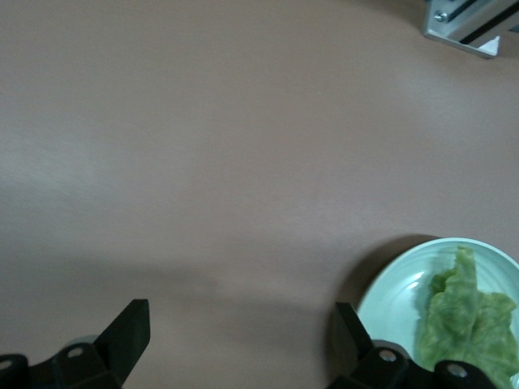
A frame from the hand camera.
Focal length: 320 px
(1) how far left or right do the fingers have to go to be in line with the crinkled green leaf seen at column 467, row 320
Use cm. Format: JSON Use signs: + is right.
Solution: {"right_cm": 19.7}
(2) How far does the pale plate seen at column 392, row 308 sit from the gripper fingertips (cm)? Format: JSON
Solution: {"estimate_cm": 18.2}
(3) How far off is the crinkled green leaf seen at column 467, row 320 from whoever took this picture (cm)? Format: JSON
Solution: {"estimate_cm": 28.3}
